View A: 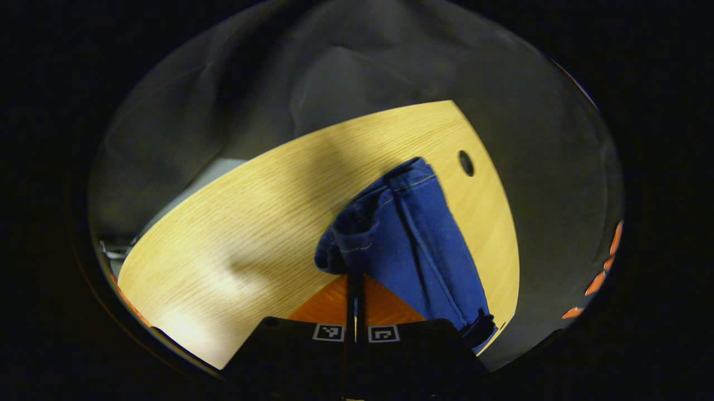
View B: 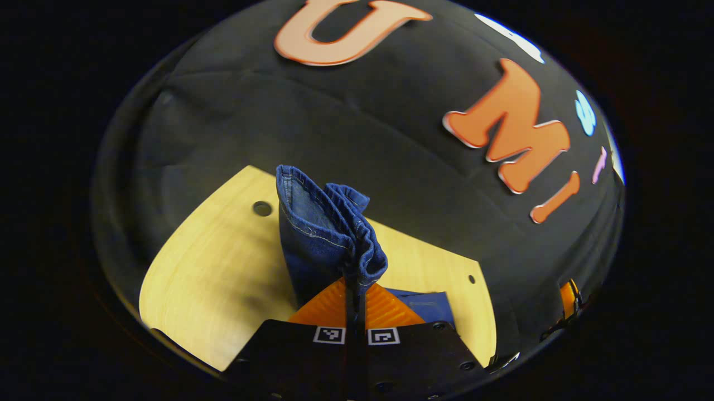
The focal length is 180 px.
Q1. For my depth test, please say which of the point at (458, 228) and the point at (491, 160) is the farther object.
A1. point at (458, 228)

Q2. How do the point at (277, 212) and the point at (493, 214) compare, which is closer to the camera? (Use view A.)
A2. point at (277, 212)

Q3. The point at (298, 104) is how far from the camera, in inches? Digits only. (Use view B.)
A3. 11.7

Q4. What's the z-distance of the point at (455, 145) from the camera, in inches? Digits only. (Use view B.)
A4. 11.6

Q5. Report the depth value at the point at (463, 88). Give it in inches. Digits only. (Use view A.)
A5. 10.9

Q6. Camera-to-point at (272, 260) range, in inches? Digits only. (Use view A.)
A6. 5.3

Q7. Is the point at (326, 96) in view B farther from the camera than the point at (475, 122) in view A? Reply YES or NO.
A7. NO

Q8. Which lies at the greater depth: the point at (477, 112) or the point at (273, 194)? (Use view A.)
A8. point at (477, 112)

